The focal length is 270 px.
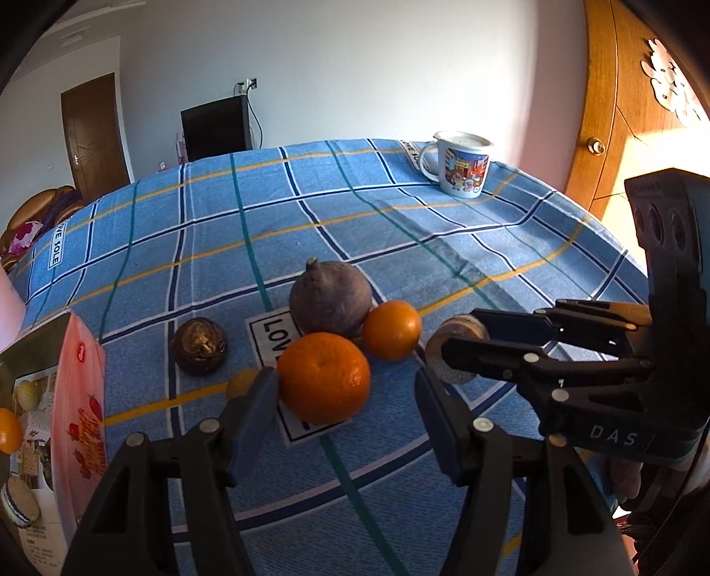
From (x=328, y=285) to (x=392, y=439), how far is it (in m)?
0.088

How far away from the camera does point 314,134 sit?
48.69 inches

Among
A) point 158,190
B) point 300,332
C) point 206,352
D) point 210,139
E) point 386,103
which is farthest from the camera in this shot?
point 210,139

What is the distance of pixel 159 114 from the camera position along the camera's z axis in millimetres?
1736

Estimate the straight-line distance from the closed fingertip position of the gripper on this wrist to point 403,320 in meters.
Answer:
0.045

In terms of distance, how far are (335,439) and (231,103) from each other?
5.553ft

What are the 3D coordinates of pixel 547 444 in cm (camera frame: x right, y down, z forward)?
(6.3, 4.4, 5.9)

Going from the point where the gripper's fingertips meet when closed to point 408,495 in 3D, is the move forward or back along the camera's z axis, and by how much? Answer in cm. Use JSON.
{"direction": "back", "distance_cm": 2.9}

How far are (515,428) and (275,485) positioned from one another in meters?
0.133

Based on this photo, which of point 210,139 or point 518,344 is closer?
point 518,344

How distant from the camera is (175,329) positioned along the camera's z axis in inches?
6.75

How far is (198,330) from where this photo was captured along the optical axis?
0.146 metres

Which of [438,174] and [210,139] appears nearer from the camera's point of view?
[438,174]

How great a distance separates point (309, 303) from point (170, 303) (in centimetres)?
13.1

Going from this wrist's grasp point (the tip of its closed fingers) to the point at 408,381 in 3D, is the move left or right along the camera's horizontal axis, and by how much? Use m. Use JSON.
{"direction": "right", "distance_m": 0.036}

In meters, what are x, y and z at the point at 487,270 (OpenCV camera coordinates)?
(0.132, -0.031, 0.229)

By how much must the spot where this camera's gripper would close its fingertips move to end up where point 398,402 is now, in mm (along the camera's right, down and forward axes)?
(28, 20, 10)

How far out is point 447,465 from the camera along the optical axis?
6.9 cm

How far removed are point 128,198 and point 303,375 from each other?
0.378 metres

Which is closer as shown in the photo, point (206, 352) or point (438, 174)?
point (206, 352)

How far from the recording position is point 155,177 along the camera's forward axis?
0.293 m

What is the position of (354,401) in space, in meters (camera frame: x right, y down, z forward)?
(0.003, 0.045, 0.118)

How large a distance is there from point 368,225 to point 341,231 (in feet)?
0.108

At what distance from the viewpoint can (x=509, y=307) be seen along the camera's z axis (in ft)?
0.627

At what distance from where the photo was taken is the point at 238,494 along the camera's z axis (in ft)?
0.318

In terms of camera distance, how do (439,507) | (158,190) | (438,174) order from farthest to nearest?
(438,174) > (158,190) > (439,507)

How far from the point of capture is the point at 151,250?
0.824 feet
